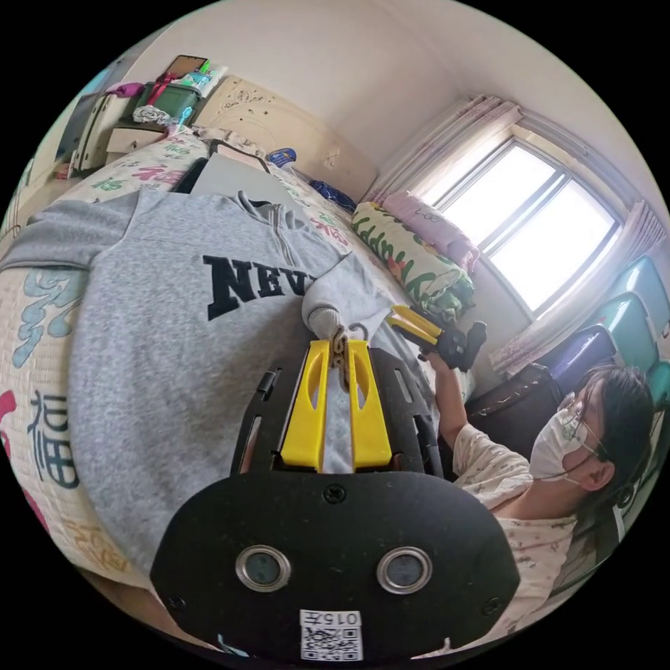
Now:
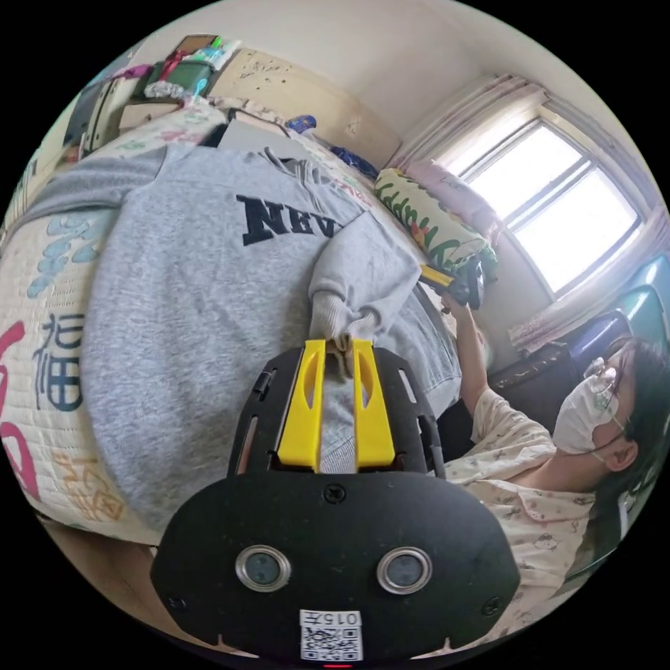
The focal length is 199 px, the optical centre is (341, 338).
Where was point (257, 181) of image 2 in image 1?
[227, 234]
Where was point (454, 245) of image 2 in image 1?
[430, 278]
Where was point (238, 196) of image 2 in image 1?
[205, 257]
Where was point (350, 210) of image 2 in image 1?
[324, 255]
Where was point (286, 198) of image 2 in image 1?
[256, 252]
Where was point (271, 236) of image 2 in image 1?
[237, 305]
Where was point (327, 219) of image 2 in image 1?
[298, 273]
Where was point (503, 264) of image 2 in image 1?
[480, 290]
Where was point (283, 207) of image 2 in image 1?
[251, 265]
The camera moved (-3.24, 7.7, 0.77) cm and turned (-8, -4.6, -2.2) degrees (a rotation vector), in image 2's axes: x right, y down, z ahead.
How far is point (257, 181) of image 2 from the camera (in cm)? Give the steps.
Same point in image 1: (227, 234)
Lens distortion: too large to triangulate
Depth ≈ 42.1 cm
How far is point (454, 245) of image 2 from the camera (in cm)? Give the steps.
Same point in image 1: (430, 278)
Lens distortion: too large to triangulate
Depth ≈ 118.9 cm
